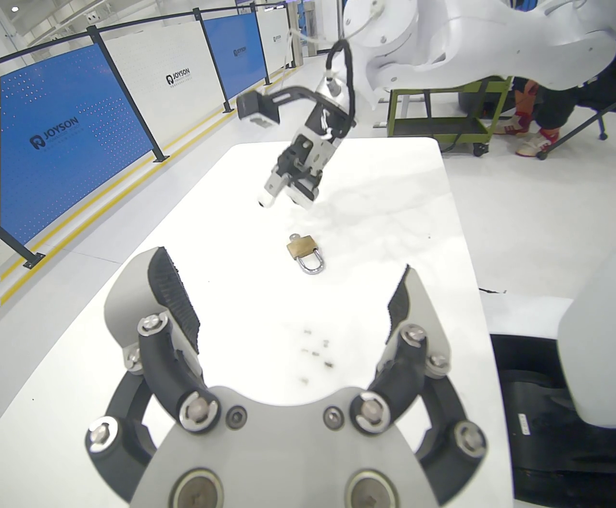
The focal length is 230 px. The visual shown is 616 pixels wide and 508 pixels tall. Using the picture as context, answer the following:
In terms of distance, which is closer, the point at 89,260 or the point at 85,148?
the point at 89,260

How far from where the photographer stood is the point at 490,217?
1188 mm

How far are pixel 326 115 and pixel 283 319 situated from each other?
0.869 feet

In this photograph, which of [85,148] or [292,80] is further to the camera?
[292,80]

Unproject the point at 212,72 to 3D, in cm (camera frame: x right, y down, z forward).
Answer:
(-93.9, -219.8, 264.1)

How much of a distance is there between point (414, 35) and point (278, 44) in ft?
15.536

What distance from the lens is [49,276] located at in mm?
1341

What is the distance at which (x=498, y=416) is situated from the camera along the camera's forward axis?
0.661 feet

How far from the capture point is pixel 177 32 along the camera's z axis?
6.934 ft

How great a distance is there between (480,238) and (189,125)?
2.887 metres

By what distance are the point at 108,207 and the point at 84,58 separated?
1.097 metres

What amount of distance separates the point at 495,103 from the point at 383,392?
2036 millimetres

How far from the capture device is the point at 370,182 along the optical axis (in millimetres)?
487

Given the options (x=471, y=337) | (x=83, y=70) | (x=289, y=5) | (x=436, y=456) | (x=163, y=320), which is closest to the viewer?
(x=436, y=456)

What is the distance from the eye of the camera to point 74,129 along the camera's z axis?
61.79 inches

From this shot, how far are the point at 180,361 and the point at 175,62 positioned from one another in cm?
311.1

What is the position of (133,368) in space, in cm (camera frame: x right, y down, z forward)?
(-5.3, 3.8, 7.5)

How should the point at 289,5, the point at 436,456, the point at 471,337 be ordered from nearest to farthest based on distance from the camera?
the point at 436,456 → the point at 471,337 → the point at 289,5

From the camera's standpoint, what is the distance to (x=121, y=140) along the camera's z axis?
1.898 meters

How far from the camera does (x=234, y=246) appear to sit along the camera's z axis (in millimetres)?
420

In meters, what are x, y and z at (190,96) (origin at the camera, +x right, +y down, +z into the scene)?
(-1.118, -1.765, 2.455)

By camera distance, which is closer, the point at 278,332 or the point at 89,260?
the point at 278,332

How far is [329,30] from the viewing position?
157.77 inches
